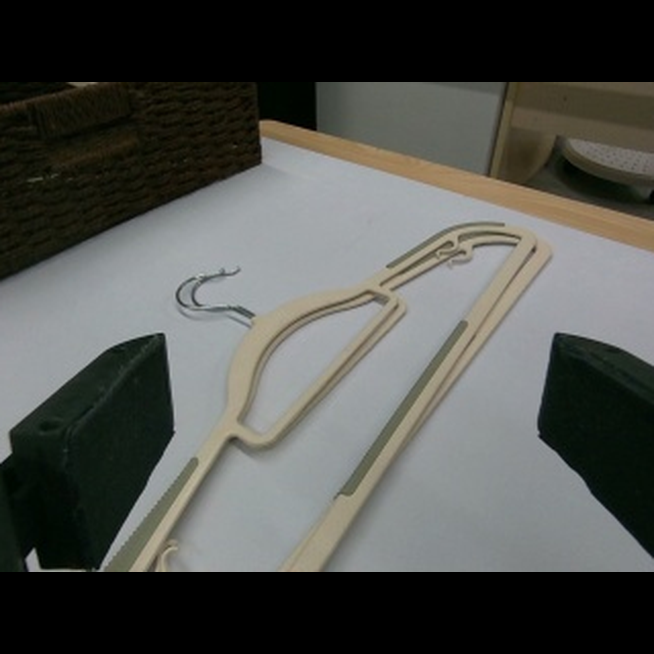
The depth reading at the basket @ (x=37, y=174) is 0.353 meters.
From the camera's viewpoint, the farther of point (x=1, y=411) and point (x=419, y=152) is point (x=419, y=152).
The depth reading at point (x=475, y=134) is 1.417 meters.
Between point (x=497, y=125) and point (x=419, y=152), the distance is 0.272 meters.
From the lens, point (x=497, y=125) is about 1.371 meters away.
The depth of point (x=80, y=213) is 0.392 meters.
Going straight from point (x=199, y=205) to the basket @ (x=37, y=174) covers 0.144 meters.
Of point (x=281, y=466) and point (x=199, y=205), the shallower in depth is point (x=281, y=466).
